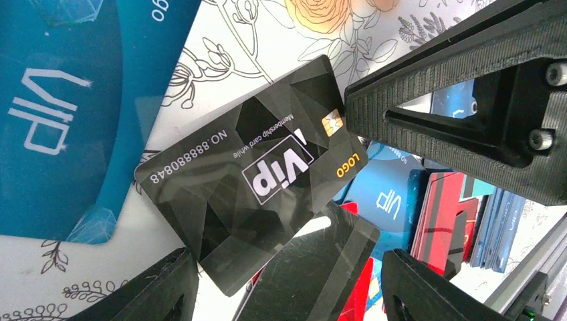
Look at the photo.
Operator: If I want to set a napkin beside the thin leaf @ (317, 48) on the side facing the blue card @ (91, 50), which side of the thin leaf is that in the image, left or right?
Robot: Left
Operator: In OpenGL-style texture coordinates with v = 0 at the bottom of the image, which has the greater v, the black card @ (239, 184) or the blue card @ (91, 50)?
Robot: The blue card
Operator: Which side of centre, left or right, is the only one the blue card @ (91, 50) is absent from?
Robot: Right
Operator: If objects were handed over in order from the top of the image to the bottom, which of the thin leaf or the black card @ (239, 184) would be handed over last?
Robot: The black card
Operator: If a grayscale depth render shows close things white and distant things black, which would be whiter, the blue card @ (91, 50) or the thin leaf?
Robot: The blue card
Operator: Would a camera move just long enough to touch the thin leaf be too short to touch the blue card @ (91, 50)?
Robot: No
